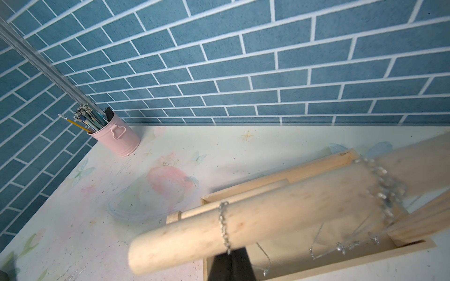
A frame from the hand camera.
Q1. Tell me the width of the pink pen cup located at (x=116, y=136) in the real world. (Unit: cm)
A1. approx. 11.3 cm

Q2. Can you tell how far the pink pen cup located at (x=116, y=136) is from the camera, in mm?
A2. approx. 492 mm

